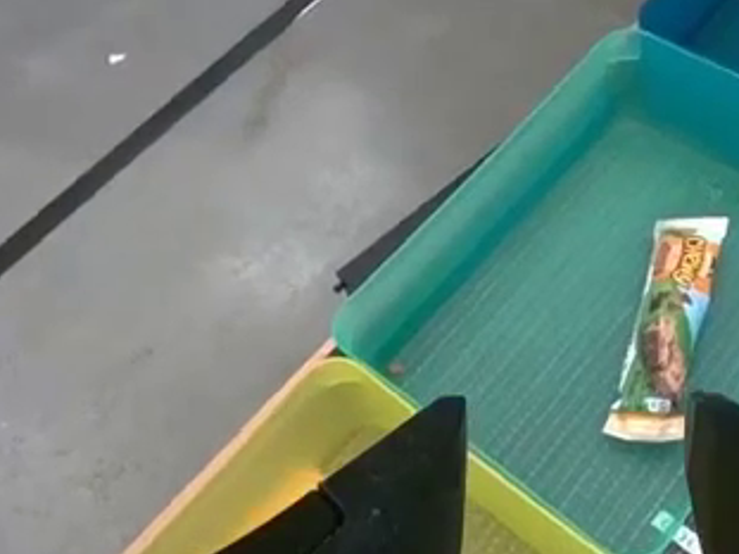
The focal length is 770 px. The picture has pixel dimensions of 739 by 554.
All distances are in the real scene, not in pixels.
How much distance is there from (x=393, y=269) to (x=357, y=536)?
334 millimetres

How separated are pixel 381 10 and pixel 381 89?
0.266 meters

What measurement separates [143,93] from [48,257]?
0.465 meters

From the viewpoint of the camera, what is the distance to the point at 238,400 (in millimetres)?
1383

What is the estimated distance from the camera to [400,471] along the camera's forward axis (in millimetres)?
79

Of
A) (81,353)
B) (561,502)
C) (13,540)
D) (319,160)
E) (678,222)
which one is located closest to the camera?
(561,502)

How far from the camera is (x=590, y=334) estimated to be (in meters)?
0.411

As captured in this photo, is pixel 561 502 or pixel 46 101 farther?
pixel 46 101

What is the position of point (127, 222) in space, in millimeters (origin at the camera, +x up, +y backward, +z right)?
(112, -1685, -492)

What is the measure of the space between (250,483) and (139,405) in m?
1.117

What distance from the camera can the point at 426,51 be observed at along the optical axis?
175.5 cm

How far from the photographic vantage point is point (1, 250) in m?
1.728

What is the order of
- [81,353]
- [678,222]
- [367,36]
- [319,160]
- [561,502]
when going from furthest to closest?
1. [367,36]
2. [319,160]
3. [81,353]
4. [678,222]
5. [561,502]

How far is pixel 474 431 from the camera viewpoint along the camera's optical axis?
39.9 centimetres

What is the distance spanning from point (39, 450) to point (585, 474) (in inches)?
50.09

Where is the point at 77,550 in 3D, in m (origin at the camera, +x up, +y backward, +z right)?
(-0.442, -1.304, -0.464)

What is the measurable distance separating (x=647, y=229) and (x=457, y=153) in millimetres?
1154

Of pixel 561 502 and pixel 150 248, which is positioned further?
pixel 150 248

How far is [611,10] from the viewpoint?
168.5 centimetres

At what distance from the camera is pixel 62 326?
5.158 feet

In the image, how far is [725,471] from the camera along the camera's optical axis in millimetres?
83

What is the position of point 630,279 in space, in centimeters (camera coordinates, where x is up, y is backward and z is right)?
(-0.1, -42.2, 14.9)

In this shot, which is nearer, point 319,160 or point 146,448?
point 146,448
